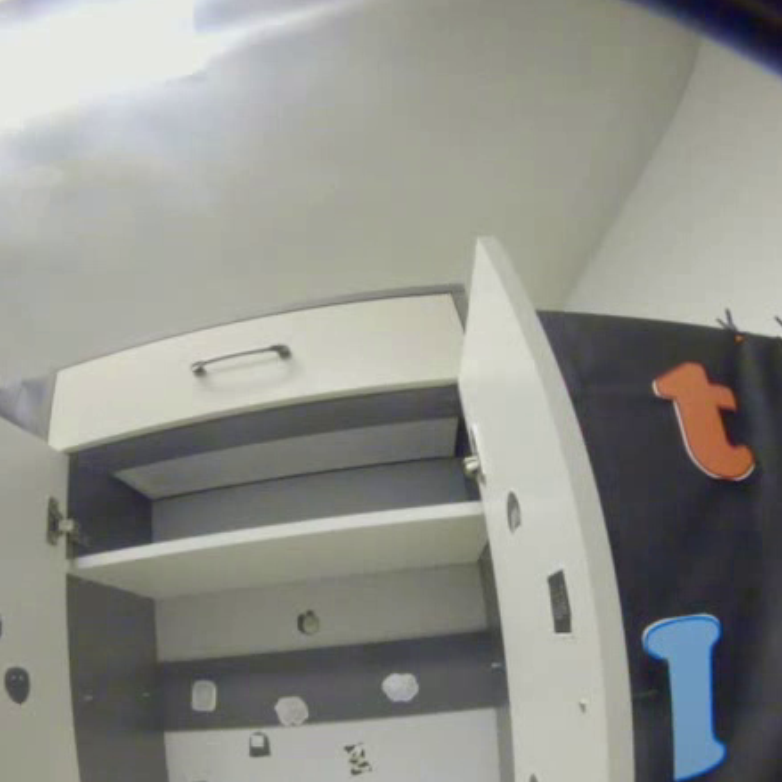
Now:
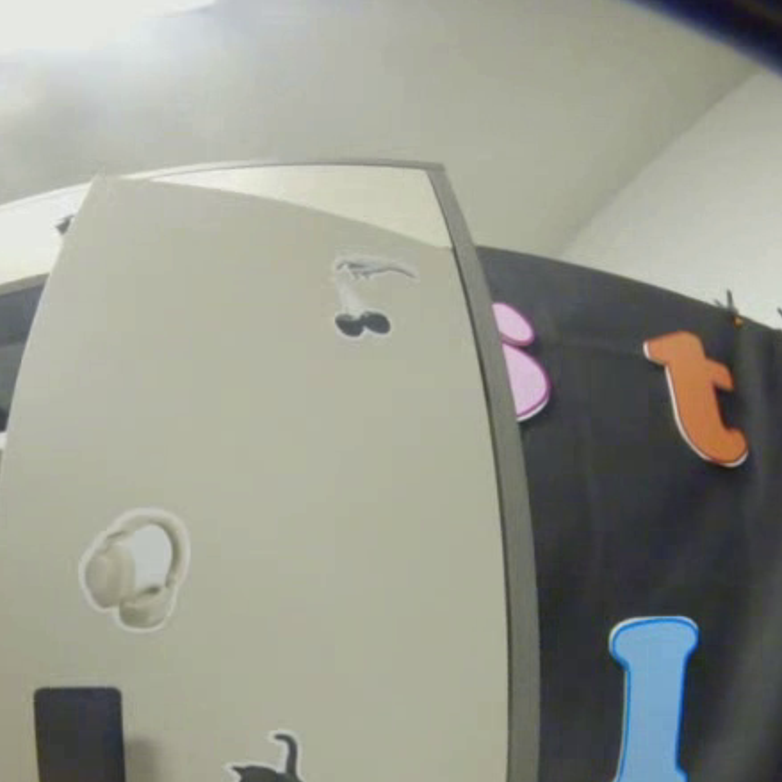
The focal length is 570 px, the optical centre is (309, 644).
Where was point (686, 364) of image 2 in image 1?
[691, 393]
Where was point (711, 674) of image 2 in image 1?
[738, 659]
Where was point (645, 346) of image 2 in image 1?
[654, 384]
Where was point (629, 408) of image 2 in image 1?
[644, 443]
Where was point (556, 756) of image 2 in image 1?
hidden
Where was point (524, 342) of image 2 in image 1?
hidden
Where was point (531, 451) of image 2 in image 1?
hidden
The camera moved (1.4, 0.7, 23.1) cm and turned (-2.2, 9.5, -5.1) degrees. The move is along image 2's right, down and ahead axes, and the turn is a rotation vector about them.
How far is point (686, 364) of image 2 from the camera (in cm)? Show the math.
Match in image 1: (691, 393)
Lens distortion: too large to triangulate
Depth ~ 70.3 cm
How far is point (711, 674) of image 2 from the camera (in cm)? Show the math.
Match in image 1: (738, 659)
Lens distortion: too large to triangulate
Depth ~ 70.7 cm
